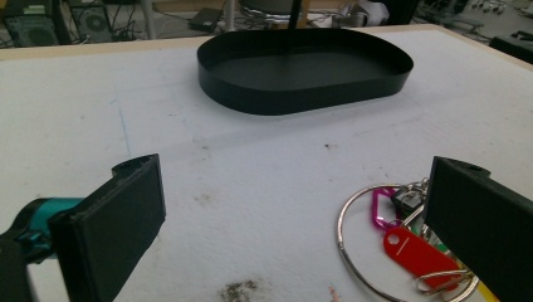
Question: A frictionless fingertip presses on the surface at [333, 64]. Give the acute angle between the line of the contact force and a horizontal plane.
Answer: 89°

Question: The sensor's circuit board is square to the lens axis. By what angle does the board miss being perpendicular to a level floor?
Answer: 43°

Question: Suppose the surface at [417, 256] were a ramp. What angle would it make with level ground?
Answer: 41°

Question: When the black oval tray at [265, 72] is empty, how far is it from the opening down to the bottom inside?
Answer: 28 millimetres

